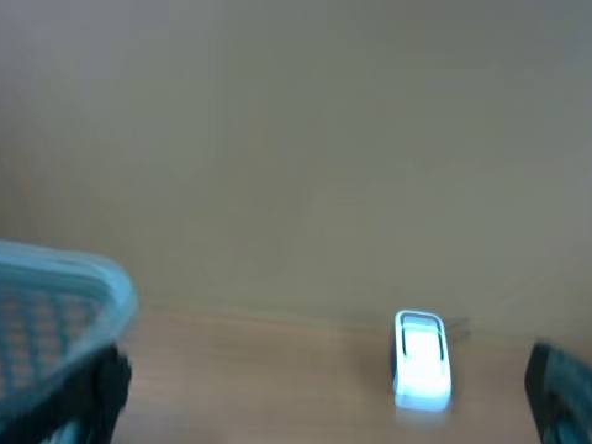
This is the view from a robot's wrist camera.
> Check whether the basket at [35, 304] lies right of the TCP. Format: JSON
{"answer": false}
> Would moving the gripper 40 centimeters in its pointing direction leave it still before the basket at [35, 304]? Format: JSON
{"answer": false}
